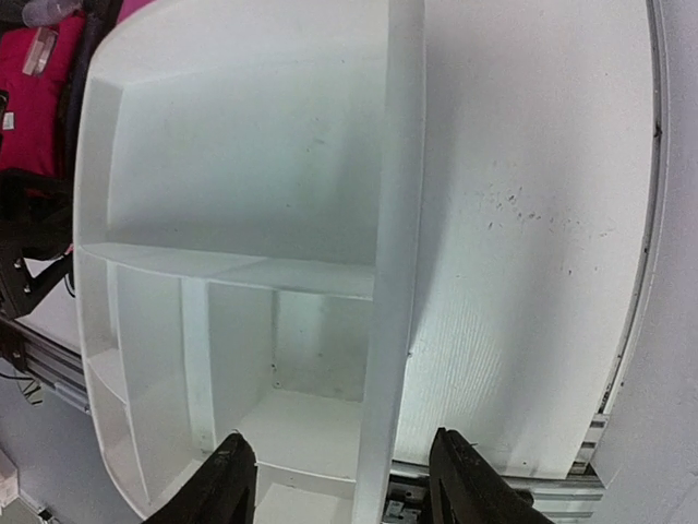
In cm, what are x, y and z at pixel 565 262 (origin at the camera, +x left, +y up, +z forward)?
(-21.7, 0.1, 31.9)

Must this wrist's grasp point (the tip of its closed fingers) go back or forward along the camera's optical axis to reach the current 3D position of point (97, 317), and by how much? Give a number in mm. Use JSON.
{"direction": "forward", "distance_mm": 81}

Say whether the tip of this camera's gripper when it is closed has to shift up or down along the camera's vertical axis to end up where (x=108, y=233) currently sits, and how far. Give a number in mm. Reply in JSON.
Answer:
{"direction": "up", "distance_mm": 68}

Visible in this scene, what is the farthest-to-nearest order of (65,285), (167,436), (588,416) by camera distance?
(65,285), (588,416), (167,436)

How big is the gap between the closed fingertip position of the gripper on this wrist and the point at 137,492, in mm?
137

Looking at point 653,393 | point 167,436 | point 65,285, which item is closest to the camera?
point 167,436

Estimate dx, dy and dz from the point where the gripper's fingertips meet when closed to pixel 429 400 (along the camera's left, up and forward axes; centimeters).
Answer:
(-9.0, -9.0, 26.9)

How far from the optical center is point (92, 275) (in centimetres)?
17.2

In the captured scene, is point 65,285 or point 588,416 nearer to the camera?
point 588,416

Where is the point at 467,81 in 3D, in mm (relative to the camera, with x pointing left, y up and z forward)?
(-121, 175, 318)

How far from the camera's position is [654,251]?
302mm

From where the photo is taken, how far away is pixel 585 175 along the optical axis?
30.5 cm

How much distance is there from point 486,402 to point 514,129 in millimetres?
274

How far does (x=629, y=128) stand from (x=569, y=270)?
164 millimetres

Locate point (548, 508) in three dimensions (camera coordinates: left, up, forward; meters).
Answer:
(-0.247, -0.293, 0.335)

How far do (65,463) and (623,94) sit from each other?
999mm

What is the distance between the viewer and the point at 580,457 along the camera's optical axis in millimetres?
347

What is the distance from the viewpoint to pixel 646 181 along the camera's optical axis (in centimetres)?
28.9

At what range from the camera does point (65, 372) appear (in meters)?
0.467

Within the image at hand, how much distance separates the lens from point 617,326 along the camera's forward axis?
1.025 ft

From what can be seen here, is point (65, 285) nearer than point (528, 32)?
No

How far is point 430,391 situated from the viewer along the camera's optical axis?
362 millimetres

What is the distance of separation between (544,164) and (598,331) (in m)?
0.178

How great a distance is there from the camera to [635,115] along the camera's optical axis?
282 mm

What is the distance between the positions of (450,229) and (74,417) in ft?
2.065

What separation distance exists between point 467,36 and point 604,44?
155mm
